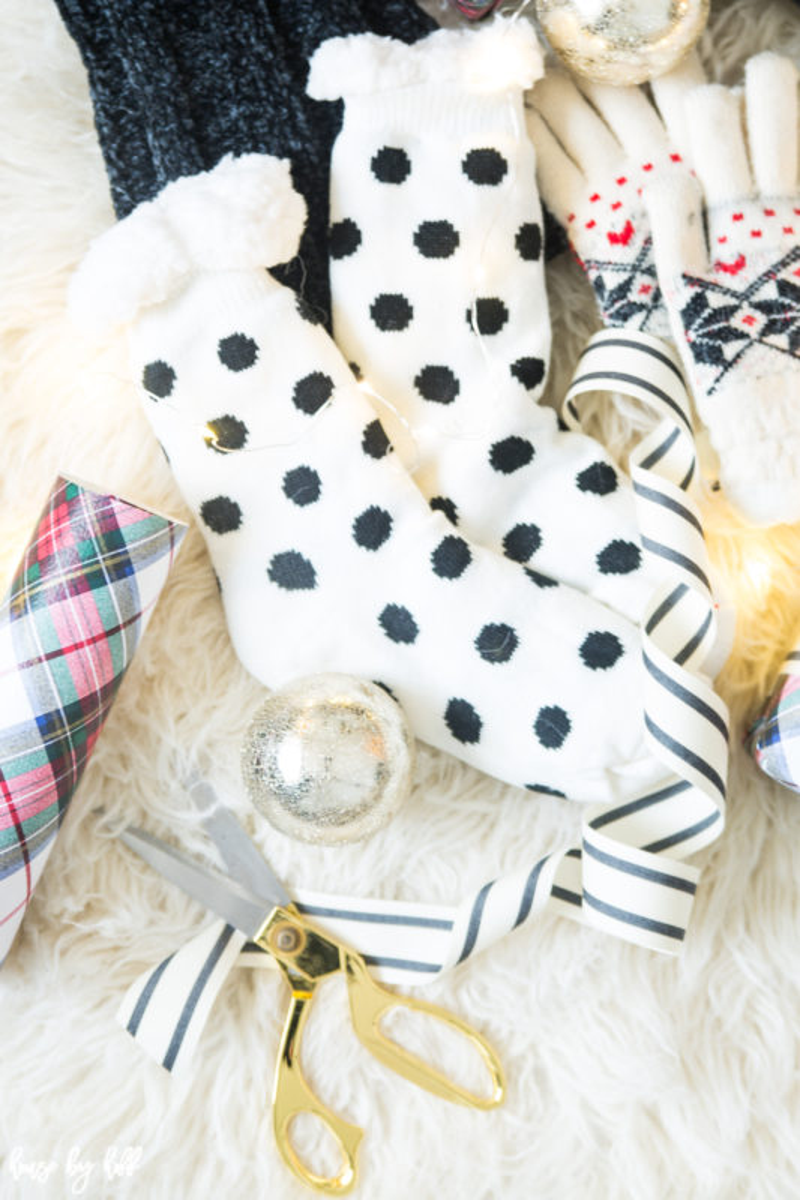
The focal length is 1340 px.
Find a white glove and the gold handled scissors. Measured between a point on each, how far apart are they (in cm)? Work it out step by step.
White glove: pixel (611, 180), depth ≈ 61.4 cm
Gold handled scissors: pixel (303, 975), depth ≈ 59.0 cm
Offset across the image ≈ 38.2 cm
Depth offset = 61.4 - 59.0 = 2.4 cm
Straight-line distance = √(offset across the image² + depth offset²) = √(38.2² + 2.4²) = 38.3 cm
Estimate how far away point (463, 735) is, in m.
0.60
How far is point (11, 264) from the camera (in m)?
0.60
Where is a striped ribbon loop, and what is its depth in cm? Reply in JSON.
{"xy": [613, 834], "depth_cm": 58.9}
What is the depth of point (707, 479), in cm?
62.1
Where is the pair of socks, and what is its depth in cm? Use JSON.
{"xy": [324, 461], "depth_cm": 59.7}
